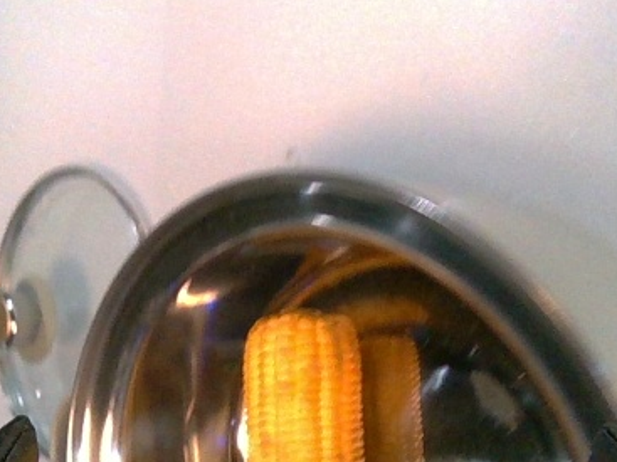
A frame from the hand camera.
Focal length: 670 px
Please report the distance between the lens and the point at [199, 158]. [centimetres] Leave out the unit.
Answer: 43.8
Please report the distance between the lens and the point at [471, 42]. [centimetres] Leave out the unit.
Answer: 32.8
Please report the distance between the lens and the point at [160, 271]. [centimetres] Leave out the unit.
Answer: 26.4
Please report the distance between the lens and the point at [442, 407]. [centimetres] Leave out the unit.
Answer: 28.7
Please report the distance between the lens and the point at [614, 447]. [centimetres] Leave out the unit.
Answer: 9.7
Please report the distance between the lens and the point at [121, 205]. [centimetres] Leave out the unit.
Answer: 48.2
